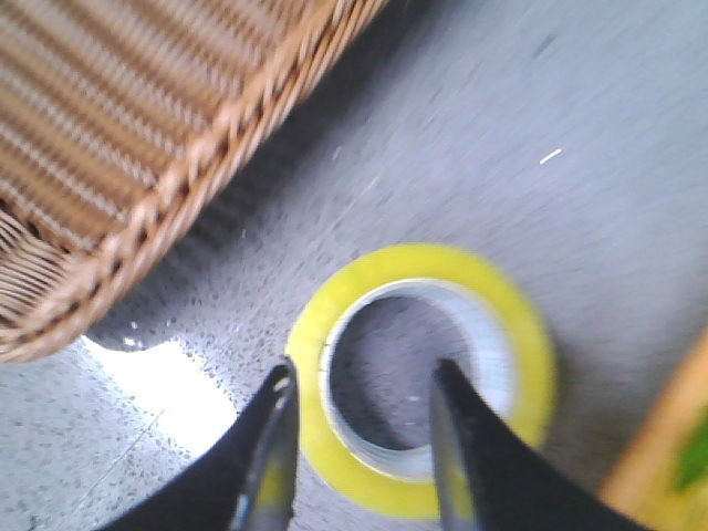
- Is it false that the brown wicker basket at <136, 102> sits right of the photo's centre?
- Yes.
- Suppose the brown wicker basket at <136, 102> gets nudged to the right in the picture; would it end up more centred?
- Yes.
